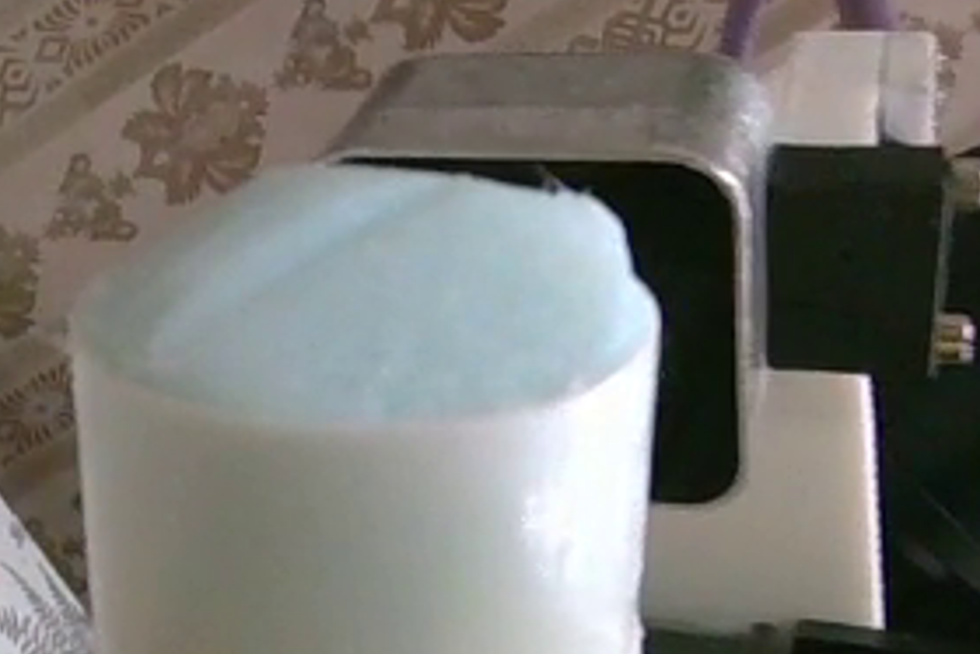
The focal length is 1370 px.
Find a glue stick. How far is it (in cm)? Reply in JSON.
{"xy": [369, 386], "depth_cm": 4.8}
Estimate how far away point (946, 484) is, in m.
0.202
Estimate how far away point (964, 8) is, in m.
0.578
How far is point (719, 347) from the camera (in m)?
0.130
